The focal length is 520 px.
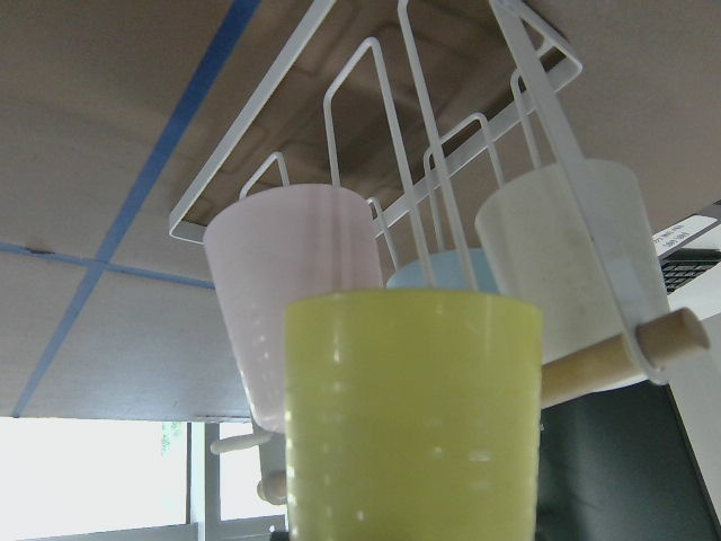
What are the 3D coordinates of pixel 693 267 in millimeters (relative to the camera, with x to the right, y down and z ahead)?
(482, -2, 756)

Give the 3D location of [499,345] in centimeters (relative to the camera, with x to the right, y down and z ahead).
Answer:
(2.9, 1.6, 10.8)

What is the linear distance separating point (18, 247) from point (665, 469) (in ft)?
1.92

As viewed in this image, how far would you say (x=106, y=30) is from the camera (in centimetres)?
22.3

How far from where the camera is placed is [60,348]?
48.9 centimetres

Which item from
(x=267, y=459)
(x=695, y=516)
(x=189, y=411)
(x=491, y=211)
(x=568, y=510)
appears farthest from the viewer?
(x=189, y=411)

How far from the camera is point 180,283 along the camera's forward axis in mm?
417

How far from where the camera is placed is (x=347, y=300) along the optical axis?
10.8 cm

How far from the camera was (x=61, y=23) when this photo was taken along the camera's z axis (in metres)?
0.22

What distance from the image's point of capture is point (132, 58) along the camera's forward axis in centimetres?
23.6

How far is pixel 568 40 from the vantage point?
0.862 feet

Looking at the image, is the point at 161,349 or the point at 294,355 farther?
the point at 161,349

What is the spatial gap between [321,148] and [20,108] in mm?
151

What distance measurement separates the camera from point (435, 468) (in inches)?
3.96

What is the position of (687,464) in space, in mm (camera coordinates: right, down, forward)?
(307, 185, 488)

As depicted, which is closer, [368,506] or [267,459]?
[368,506]

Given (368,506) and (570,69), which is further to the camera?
(570,69)

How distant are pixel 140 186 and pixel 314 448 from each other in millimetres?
251

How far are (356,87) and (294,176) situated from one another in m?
0.08

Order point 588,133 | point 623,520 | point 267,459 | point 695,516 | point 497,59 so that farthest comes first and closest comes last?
point 623,520, point 695,516, point 588,133, point 267,459, point 497,59

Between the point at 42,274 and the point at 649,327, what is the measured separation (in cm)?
38.9

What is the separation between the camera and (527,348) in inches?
4.52

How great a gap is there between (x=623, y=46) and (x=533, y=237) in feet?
0.44
